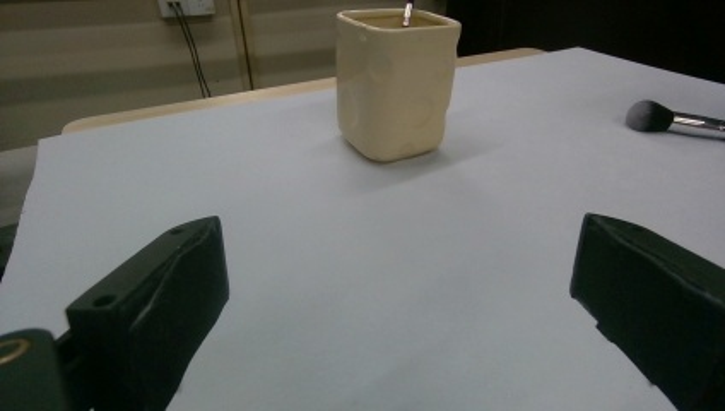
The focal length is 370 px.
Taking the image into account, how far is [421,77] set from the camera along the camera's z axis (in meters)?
0.28

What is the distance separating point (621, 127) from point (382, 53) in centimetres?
29.8

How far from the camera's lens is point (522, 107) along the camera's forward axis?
0.44 meters

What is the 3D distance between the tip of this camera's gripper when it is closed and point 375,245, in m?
0.13

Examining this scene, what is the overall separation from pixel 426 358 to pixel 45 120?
145.7 cm

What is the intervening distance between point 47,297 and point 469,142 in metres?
0.34

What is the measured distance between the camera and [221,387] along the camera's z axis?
165 millimetres

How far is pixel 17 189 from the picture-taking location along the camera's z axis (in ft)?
3.69

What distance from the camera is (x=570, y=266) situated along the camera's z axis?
22.9 cm

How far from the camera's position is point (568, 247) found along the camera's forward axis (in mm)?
243

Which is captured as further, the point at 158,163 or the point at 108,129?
the point at 108,129

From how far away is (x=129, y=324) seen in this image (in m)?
0.06

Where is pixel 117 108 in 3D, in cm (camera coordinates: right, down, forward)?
(-83.5, -32.8, 124.9)

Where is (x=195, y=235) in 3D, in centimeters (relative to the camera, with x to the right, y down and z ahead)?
(-3.7, 0.7, 8.2)

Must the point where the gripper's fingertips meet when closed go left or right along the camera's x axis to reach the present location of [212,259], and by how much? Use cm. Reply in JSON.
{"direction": "left", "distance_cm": 4.5}

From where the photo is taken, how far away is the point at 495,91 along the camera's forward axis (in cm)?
47.6

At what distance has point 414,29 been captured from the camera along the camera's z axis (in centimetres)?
25.9

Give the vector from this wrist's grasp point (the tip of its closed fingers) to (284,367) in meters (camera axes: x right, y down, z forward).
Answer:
(-0.046, 0.068, 0.060)

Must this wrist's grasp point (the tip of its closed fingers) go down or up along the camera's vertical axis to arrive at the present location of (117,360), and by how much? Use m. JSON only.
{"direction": "down", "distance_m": 0.017}

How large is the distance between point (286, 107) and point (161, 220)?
210mm

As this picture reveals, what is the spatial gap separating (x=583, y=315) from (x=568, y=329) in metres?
0.01

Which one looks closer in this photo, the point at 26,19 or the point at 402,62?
the point at 402,62

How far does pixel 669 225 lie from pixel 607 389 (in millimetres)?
160

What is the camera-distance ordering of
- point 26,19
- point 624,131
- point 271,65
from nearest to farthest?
point 624,131 → point 26,19 → point 271,65

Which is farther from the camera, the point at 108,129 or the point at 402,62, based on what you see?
the point at 108,129

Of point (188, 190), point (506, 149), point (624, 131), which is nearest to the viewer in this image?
point (188, 190)

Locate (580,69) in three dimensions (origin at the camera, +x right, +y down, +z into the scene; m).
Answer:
(0.331, -0.208, 0.562)
